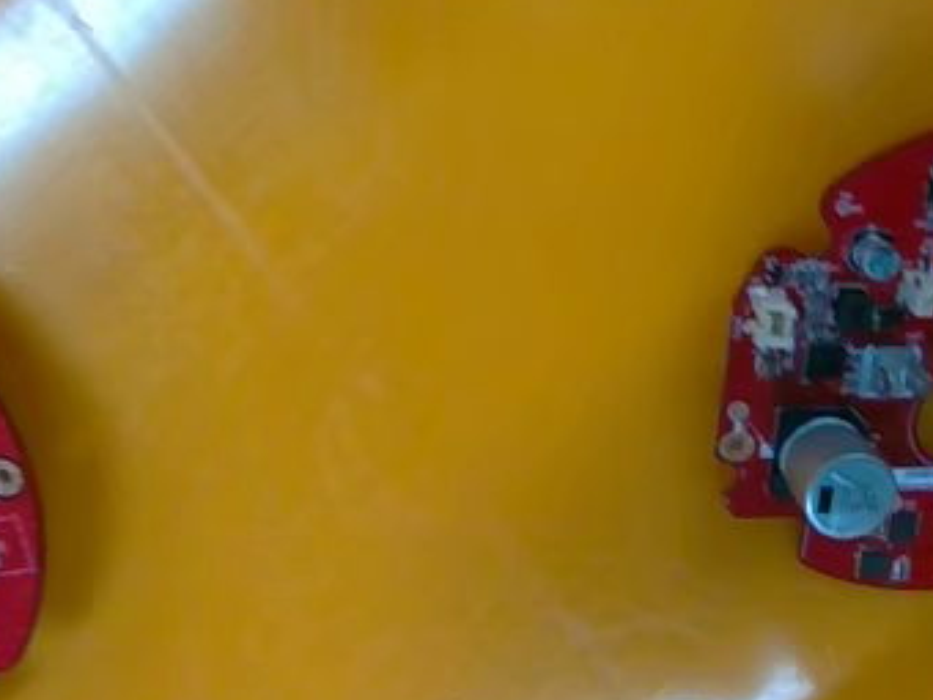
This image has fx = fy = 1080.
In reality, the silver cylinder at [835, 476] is 15 millimetres wide.
